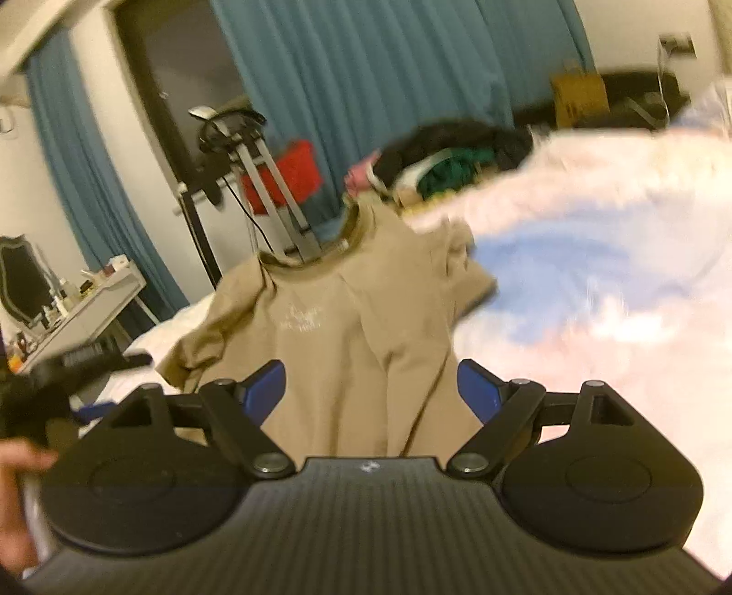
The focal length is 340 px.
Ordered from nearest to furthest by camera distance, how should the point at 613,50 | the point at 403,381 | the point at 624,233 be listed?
the point at 403,381 < the point at 624,233 < the point at 613,50

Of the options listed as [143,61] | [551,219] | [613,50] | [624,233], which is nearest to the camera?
[624,233]

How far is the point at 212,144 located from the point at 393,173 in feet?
2.05

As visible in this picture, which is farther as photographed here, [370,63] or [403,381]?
[370,63]

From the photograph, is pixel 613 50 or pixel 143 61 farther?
pixel 143 61

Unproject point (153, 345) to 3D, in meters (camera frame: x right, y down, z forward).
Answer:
(-0.429, 0.118, 0.566)

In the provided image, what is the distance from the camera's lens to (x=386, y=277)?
44.1cm

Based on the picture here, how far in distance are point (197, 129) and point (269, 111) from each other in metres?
0.57

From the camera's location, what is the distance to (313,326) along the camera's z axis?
417 mm

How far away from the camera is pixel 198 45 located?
135.0 cm

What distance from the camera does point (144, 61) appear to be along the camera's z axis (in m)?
1.34

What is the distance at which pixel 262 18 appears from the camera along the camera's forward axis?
1156 mm

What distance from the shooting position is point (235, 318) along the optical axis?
1.573 ft

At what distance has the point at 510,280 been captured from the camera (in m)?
0.36

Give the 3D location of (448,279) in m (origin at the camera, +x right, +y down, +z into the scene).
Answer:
(0.082, -0.007, 0.363)

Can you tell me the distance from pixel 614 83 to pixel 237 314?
1649mm

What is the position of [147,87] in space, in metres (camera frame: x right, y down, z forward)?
(-1.316, -1.163, 1.418)

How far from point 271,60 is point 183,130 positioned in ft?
2.33

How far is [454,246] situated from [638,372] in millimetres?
263

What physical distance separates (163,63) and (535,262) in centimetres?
212.6

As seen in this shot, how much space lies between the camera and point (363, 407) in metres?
0.29

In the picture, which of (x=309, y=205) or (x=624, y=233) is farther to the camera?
(x=309, y=205)

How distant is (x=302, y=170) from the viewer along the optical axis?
1.19 meters
